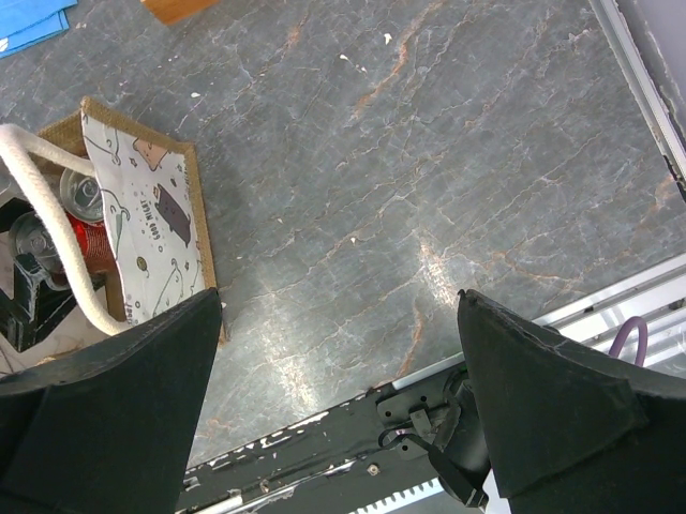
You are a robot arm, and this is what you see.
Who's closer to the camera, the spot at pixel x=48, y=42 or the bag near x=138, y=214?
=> the bag near x=138, y=214
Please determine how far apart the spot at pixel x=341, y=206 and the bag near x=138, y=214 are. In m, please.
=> around 0.192 m
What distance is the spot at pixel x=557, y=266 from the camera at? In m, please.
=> around 0.414 m
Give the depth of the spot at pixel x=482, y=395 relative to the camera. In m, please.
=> around 0.124 m
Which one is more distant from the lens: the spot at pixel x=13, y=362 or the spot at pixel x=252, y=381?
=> the spot at pixel x=252, y=381
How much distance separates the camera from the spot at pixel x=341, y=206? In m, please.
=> around 0.433 m
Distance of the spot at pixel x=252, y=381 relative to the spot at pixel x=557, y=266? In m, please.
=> around 0.340 m
